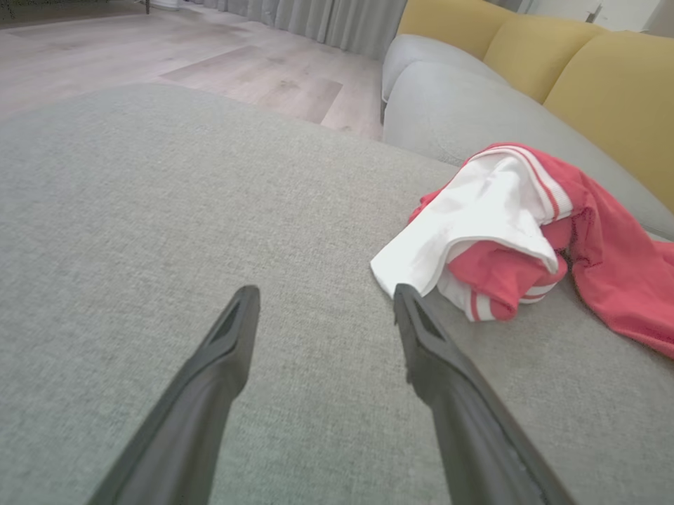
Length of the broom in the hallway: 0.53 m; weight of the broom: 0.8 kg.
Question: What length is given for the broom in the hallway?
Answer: The broom's length is given as 0.53 m.

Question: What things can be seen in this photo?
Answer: Red and white clothing, a sofa, yellow cushions, curtain, wooden floor, gripper fingers

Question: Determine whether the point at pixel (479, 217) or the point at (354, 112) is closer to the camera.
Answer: point at pixel (479, 217)

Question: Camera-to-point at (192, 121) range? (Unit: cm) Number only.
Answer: 32.3

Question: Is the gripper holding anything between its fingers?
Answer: No, there is nothing between the gripper's fingers.

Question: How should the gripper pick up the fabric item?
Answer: Pinch a raised fold of the cloth gently and lift it slowly so it doesn't snag.

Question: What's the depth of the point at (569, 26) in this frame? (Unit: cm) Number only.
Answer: 149.9

